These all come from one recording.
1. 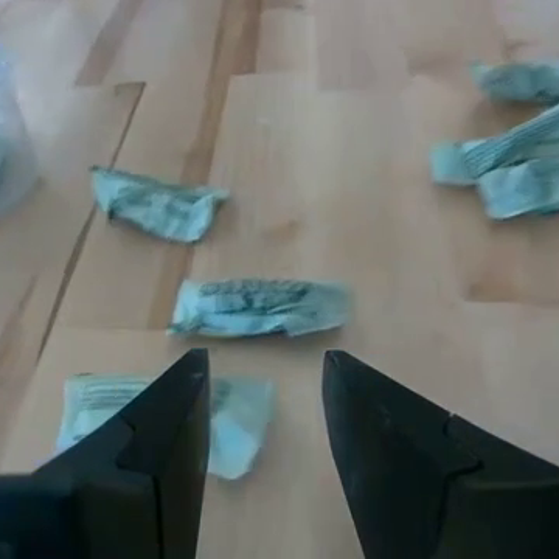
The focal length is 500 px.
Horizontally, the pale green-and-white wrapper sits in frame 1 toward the left.
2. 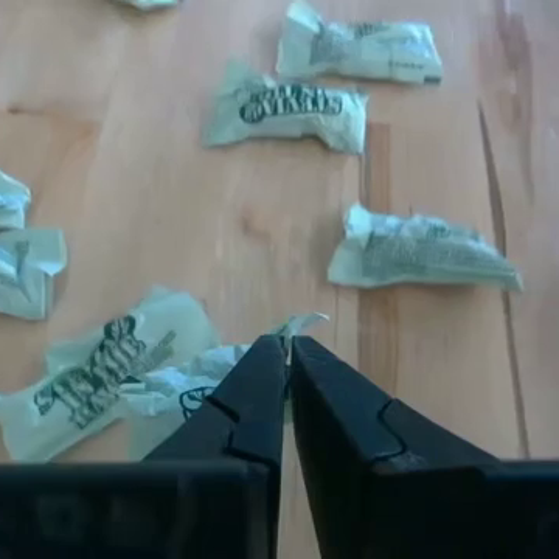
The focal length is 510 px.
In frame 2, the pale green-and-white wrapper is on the right.
